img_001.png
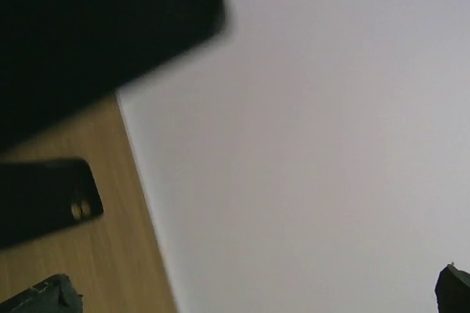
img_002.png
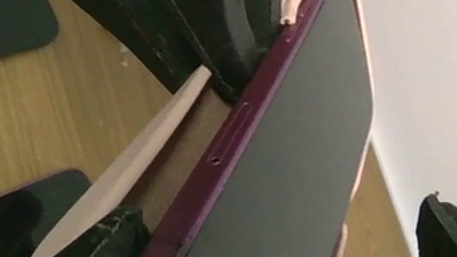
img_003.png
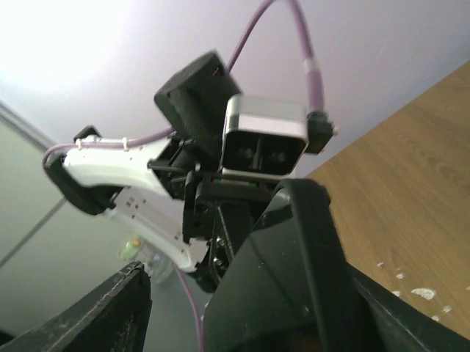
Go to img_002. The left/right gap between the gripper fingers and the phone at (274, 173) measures 0.2cm to the left.
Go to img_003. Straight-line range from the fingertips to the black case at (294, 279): 2.5cm.
